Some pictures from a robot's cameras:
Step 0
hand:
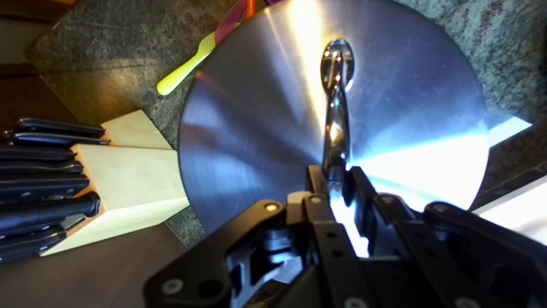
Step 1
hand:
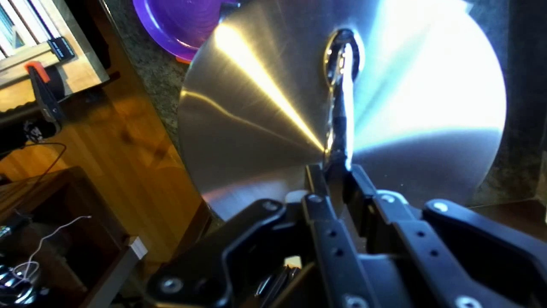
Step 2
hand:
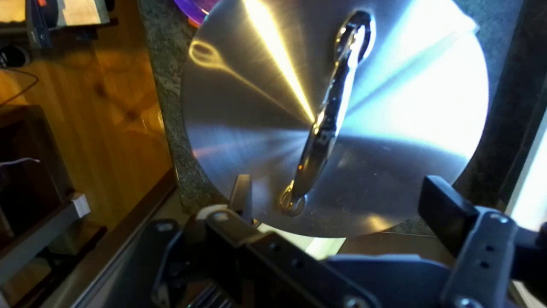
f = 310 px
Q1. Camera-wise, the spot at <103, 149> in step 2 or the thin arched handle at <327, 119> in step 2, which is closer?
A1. The thin arched handle at <327, 119> in step 2

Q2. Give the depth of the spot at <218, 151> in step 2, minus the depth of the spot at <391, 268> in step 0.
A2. 12 centimeters

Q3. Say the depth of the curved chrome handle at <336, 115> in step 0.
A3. 17 centimeters

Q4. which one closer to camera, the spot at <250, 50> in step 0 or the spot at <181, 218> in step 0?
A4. The spot at <250, 50> in step 0

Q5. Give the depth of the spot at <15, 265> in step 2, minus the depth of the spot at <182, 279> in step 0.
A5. 160 centimeters

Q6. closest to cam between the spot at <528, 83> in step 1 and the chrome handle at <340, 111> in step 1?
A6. The chrome handle at <340, 111> in step 1

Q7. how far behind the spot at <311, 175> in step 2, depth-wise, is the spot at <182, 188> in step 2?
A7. 48 centimeters

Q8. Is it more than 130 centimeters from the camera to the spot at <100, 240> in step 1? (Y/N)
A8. Y

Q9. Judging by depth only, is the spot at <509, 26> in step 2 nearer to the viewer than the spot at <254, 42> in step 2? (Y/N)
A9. N

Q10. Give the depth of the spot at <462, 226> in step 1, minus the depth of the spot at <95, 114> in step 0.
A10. -44 centimeters

